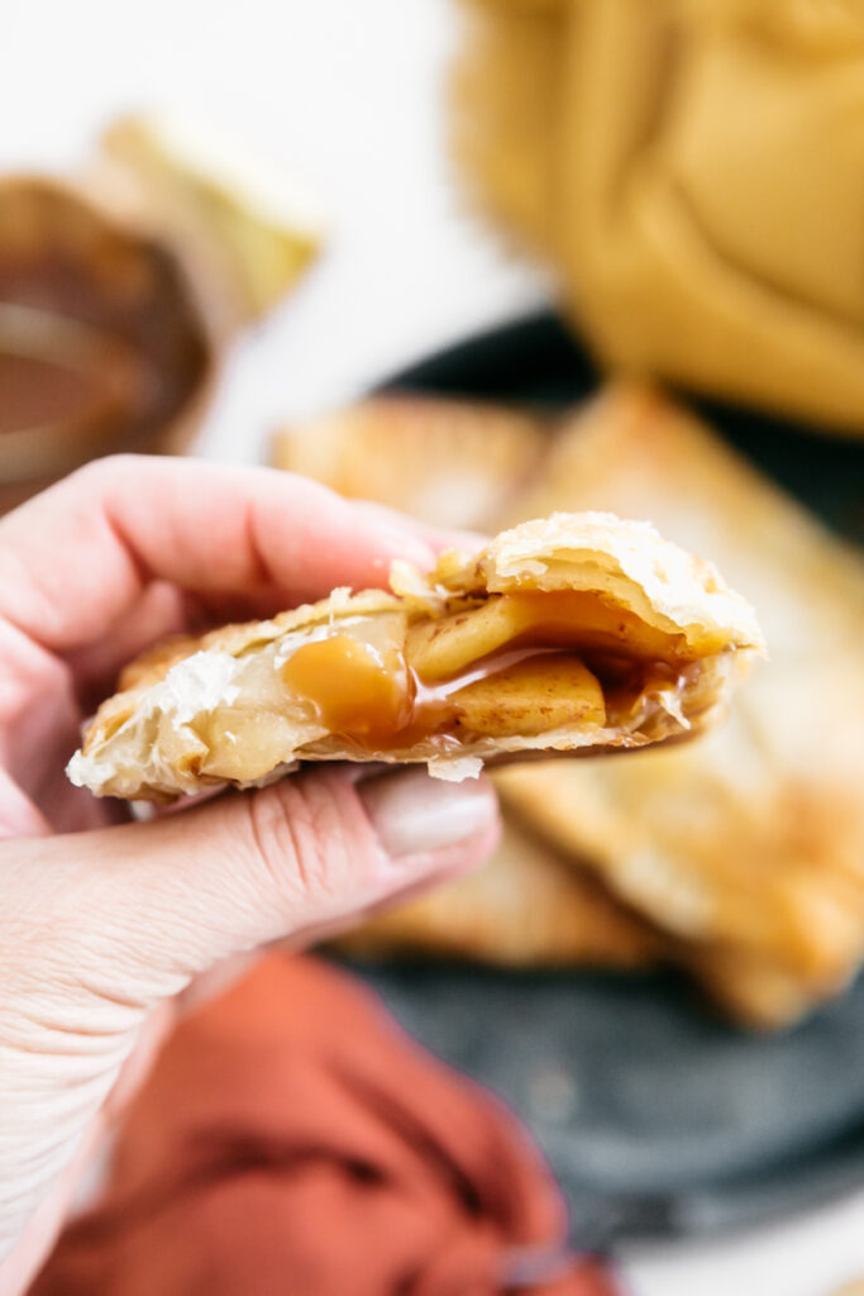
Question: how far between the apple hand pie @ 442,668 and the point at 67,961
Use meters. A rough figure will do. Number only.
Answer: 0.06

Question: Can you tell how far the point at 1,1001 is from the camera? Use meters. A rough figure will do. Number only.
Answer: 0.21

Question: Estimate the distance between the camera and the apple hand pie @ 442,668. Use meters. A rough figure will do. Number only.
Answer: 0.21

